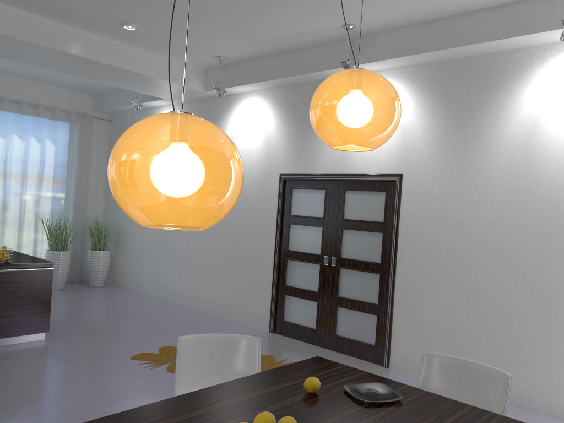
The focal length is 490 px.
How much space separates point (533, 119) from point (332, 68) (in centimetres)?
216

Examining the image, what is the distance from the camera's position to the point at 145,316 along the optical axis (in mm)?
6742

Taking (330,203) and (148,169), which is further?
(330,203)

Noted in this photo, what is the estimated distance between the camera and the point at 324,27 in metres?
5.02

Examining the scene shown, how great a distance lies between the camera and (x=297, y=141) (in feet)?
20.2

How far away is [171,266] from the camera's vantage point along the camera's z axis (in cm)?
785

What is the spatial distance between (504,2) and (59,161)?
7.47 m

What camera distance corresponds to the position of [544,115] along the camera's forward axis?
426 centimetres

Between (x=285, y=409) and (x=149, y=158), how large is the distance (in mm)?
1302

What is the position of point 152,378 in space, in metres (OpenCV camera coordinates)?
(-1.16, 1.51, 4.40)

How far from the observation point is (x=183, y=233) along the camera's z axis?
25.2ft

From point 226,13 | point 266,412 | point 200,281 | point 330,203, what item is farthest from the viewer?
point 200,281

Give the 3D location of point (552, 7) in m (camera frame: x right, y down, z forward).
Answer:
(2.20, -1.66, 3.98)

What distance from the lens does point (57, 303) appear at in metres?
7.15

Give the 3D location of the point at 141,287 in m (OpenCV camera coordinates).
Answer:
(-2.42, 1.31, 8.40)

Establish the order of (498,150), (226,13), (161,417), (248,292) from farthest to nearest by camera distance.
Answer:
(248,292) > (226,13) > (498,150) > (161,417)

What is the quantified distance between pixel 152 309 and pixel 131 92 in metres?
3.70

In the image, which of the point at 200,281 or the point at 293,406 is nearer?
the point at 293,406

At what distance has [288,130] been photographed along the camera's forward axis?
6.27 metres

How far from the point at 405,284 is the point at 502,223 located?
1156 millimetres

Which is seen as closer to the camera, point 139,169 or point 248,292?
point 139,169

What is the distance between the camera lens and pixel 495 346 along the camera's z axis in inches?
175

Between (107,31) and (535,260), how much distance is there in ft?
16.6
